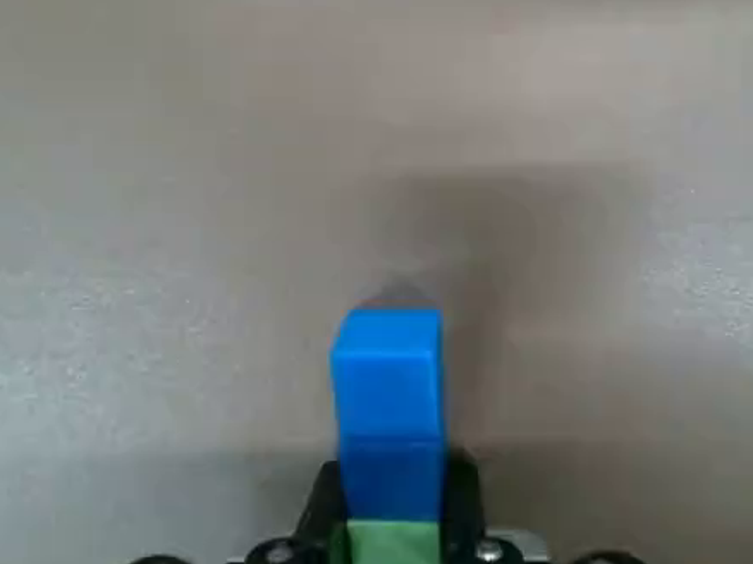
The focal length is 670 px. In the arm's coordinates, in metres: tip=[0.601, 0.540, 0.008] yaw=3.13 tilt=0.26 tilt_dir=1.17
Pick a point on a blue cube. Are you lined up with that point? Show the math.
Blue cube: pixel (387, 377)
Spot straight below the gripper: (402, 490)
Offset right in the image ≈ 0.002 m
Offset up in the image ≈ 0.041 m
Image right, in the arm's axes = (cos(yaw), sin(yaw)) = (cos(3.13), sin(3.13)) = (-1.000, 0.012)
Image up, in the arm's axes = (-sin(yaw), cos(yaw)) = (-0.012, -1.000)
Move = offset right * image right + offset up * image up = 0.002 * (-1.000, 0.012) + 0.041 * (-0.012, -1.000) = (-0.002, -0.041) m
Goal = tip + move = (0.601, 0.540) + (-0.002, -0.041) = (0.599, 0.499) m
Length of the move = sqrt((-0.002)^2 + (-0.041)^2) = 0.041 m
Lined up (within 0.02 m)? 0.041 >= 0.02, so no
